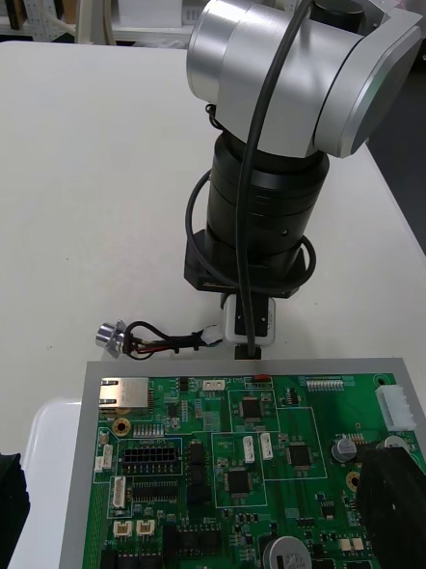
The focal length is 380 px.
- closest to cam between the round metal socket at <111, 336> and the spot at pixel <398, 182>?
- the round metal socket at <111, 336>
